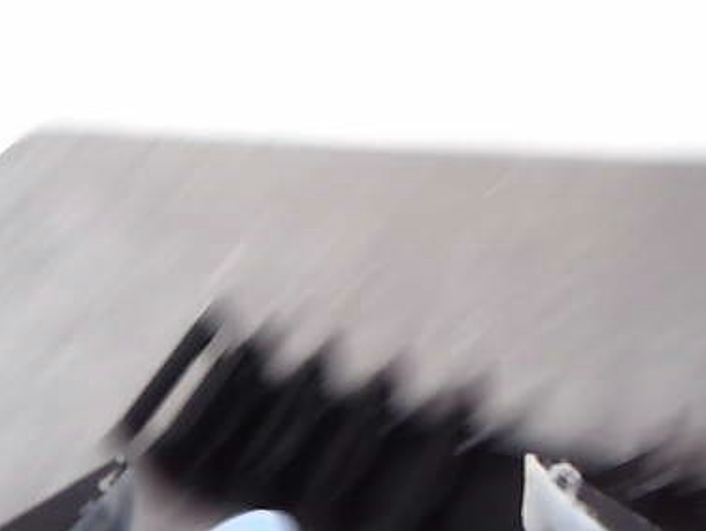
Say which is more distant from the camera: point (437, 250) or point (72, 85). point (72, 85)
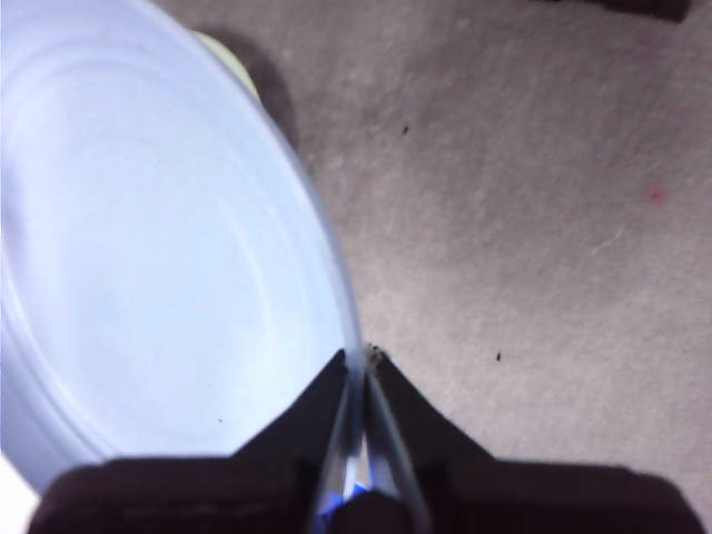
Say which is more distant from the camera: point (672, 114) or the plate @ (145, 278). point (672, 114)
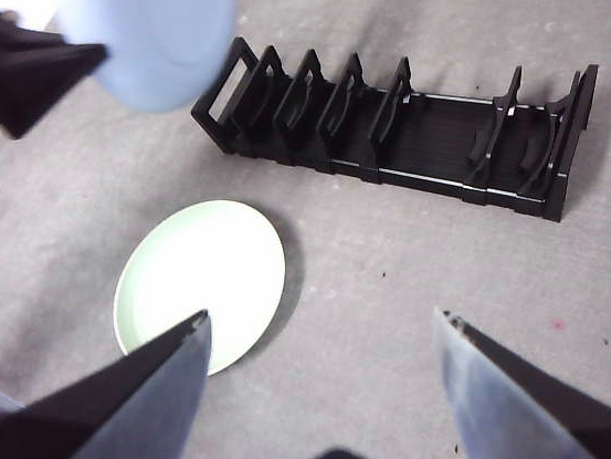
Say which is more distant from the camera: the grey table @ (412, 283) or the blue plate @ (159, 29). grey table
